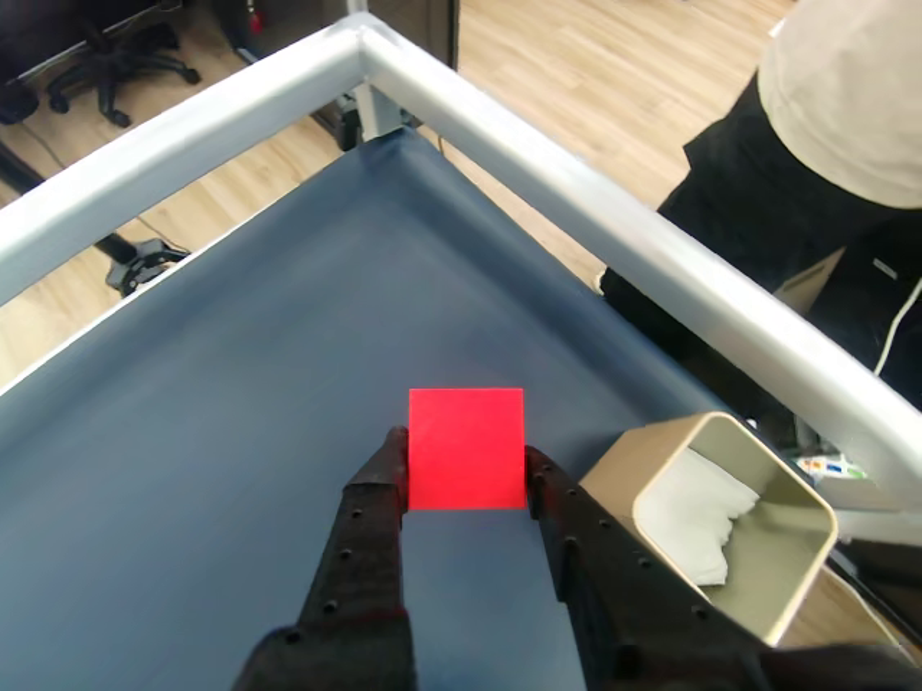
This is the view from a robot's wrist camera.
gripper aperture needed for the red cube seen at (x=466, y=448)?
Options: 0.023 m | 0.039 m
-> 0.039 m
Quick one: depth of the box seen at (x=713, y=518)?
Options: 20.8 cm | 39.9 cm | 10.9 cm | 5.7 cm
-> 20.8 cm
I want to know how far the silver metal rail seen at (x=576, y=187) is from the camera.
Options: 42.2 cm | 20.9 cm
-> 20.9 cm
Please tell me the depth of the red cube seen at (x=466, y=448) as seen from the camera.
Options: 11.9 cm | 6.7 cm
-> 11.9 cm
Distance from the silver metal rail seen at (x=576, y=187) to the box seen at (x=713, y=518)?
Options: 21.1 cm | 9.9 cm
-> 21.1 cm
